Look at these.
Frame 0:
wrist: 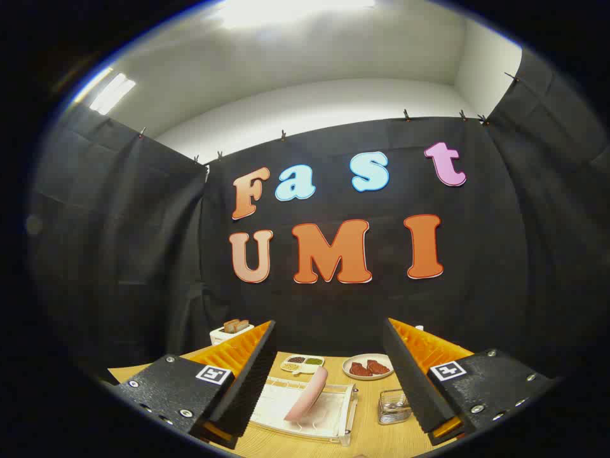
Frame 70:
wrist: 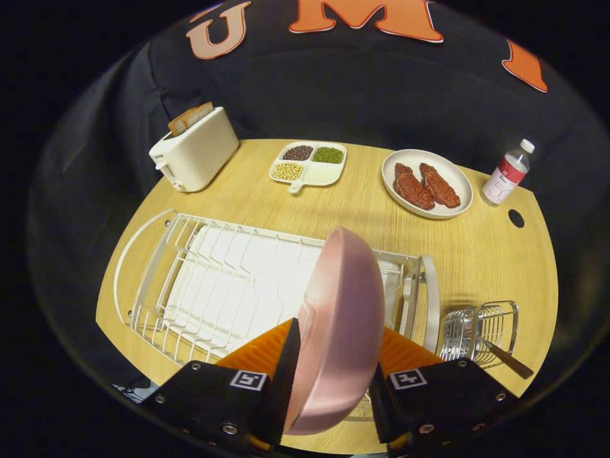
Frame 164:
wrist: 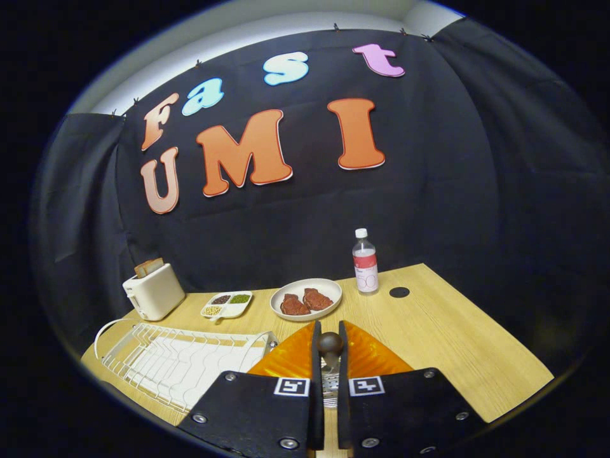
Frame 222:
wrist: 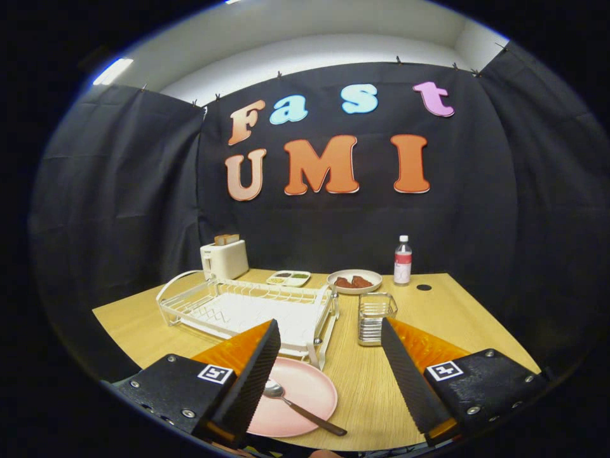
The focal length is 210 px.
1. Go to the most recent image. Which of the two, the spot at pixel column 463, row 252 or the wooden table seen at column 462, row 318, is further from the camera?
spot at pixel column 463, row 252
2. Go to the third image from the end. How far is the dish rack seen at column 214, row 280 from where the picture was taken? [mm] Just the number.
309
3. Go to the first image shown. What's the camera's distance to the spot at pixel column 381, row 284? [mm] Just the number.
734
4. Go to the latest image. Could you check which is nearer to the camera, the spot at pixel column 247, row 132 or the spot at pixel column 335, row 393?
spot at pixel column 335, row 393
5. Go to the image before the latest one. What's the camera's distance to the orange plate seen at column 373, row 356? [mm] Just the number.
83
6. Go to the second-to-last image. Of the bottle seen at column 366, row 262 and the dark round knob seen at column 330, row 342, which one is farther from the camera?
bottle
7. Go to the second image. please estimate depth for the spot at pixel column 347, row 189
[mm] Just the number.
379
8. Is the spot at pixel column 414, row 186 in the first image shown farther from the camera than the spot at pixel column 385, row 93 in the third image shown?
yes
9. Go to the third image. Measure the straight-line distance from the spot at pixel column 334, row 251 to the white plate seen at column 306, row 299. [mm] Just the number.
219
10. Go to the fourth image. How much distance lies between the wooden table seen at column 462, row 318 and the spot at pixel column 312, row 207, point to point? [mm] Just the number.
731
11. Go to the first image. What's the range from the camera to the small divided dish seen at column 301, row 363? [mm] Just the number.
609
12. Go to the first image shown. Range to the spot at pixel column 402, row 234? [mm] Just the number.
743
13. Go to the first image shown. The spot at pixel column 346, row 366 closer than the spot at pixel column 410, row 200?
yes
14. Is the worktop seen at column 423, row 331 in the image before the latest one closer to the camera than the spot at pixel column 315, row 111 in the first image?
yes
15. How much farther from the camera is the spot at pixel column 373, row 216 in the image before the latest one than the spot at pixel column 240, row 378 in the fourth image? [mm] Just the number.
550
